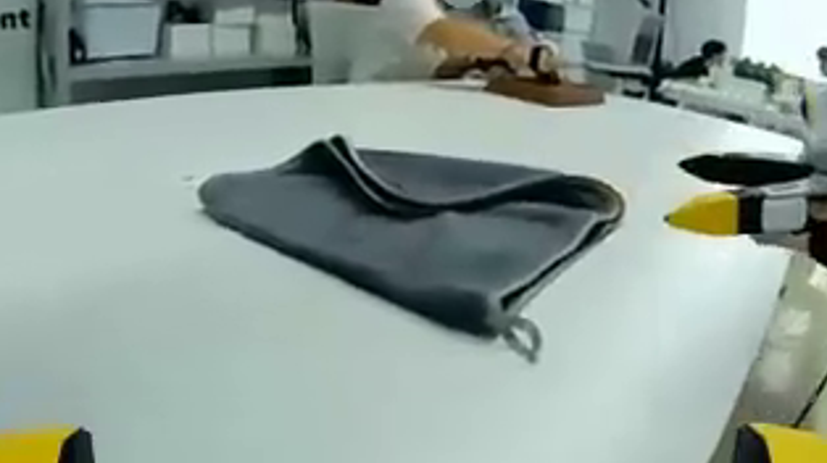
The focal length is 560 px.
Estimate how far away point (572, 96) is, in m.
1.604
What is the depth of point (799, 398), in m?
1.560
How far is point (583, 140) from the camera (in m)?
1.117
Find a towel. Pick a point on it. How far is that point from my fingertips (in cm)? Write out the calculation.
Where the fingertips would meet: at (395, 405), depth ≈ 12.4 cm
Towel: at (409, 219), depth ≈ 53.9 cm
Ahead = object depth - fingertip depth = 53.9 - 12.4 = 41.5 cm
Right of the fingertips ≈ 0.6 cm
Down from the fingertips ≈ -2.3 cm
Total distance = sqrt(ahead^2 + right^2 + down^2) = sqrt(41.5^2 + 0.6^2 + (-2.3)^2) = 41.6 cm
